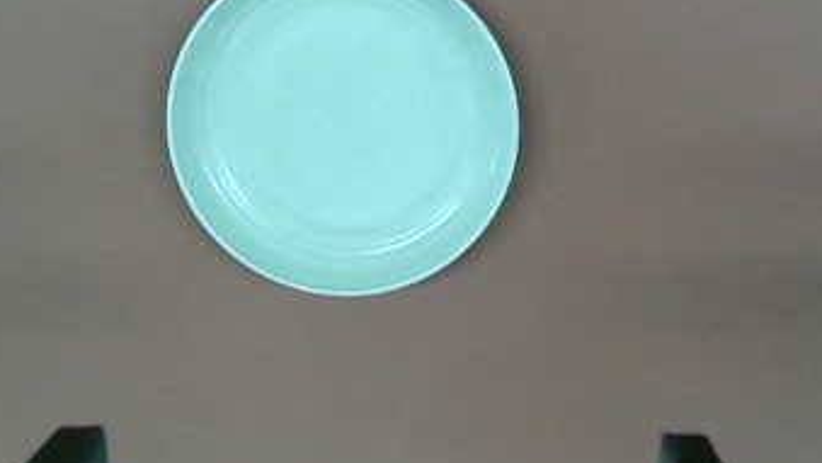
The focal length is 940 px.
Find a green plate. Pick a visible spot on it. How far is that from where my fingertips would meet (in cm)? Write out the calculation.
Where the fingertips would meet: pixel (392, 454), depth ~ 16.4 cm
Green plate: pixel (343, 103), depth ~ 54.5 cm
Ahead = object depth - fingertip depth = 54.5 - 16.4 = 38.1 cm
Right of the fingertips ~ -5.4 cm
Down from the fingertips ~ -6.5 cm
Total distance = sqrt(ahead**2 + right**2 + down**2) = sqrt(38.1**2 + (-5.4)**2 + (-6.5)**2) = 39.0 cm
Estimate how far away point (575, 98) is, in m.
0.55
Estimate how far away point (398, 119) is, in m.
0.55
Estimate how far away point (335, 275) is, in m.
0.56
